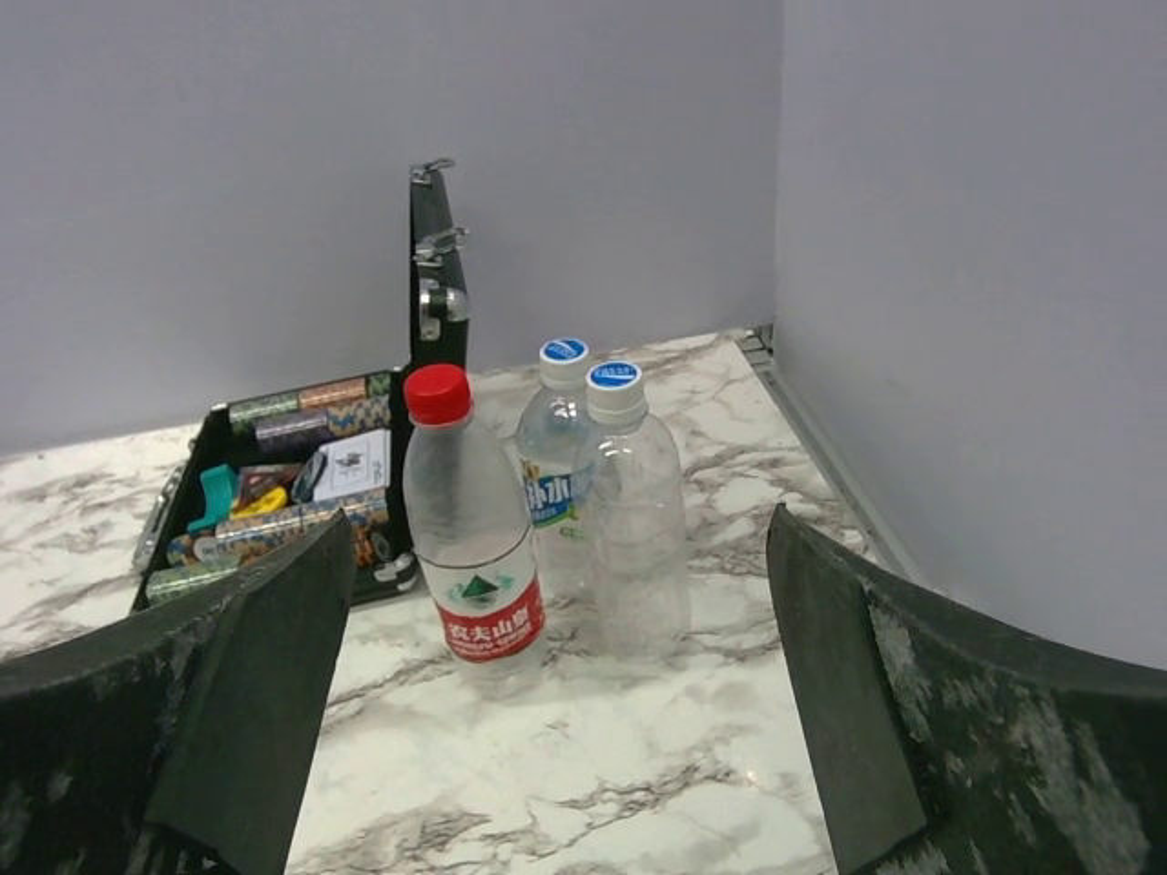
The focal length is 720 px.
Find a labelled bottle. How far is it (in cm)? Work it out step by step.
Pixel: (464, 493)
Opposite edges: (412, 536), (523, 507)
Size in pixels = √((523 − 412)² + (536 − 507)²) = 115 px
Physical size ≈ 6.2 cm
Distance from the camera = focal length × physical size / size in pixels = 720 × 6.2 / 115 = 38.8 cm
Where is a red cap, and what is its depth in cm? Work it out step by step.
Pixel: (434, 387)
Opposite edges: (405, 400), (468, 389)
Size in pixels = √((468 − 405)² + (400 − 389)²) = 64 px
Physical size ≈ 3.0 cm
Distance from the camera = focal length × physical size / size in pixels = 720 × 3.0 / 64 = 33.8 cm
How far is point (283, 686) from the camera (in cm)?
11.4
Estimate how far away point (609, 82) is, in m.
0.656
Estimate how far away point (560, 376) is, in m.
0.421
